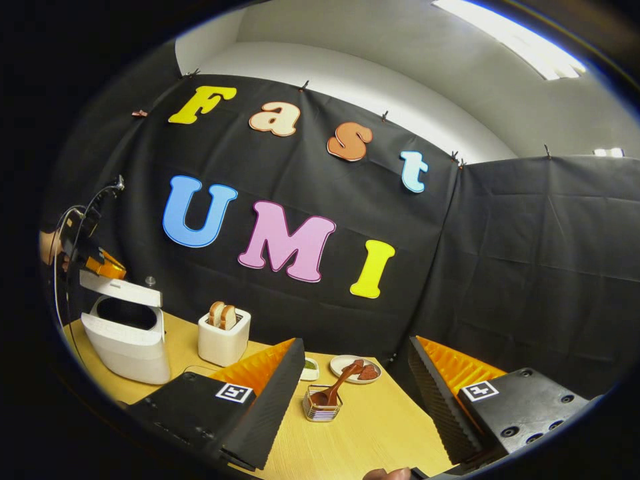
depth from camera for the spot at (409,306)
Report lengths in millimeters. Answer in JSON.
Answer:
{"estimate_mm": 1023}
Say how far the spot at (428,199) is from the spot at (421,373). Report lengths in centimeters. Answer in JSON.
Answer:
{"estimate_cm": 120.1}
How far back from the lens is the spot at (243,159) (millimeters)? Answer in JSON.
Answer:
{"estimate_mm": 857}
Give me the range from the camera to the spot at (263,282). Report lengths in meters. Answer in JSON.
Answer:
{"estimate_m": 0.867}
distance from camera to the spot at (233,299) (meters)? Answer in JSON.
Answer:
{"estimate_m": 0.835}
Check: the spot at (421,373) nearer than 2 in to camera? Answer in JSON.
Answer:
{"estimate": false}
